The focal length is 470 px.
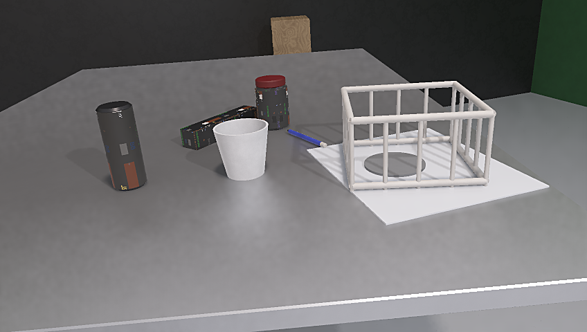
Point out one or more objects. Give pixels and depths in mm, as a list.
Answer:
- cup (242, 147): 712 mm
- box (204, 128): 894 mm
- coaster (395, 164): 748 mm
- jar (272, 101): 943 mm

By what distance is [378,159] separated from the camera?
0.77 meters

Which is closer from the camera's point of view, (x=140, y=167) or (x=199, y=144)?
(x=140, y=167)

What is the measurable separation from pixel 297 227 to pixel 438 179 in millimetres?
223

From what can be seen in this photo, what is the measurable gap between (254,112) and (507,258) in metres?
0.63

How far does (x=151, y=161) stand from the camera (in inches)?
33.49

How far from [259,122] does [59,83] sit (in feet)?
3.83

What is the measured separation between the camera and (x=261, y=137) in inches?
28.41

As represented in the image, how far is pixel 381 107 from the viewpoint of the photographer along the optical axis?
1.08m

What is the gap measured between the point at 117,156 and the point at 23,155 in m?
0.35

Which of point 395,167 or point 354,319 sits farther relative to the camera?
point 395,167

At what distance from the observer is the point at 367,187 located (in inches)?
26.35

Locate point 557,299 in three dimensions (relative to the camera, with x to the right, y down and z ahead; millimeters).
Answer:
(266, 134, 470)

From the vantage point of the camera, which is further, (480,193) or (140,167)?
(140,167)

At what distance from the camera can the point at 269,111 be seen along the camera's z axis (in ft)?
3.12

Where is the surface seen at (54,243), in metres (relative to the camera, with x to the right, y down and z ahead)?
(-0.306, 0.100, 0.597)

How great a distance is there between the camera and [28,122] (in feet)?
3.83

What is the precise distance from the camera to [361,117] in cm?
63.3
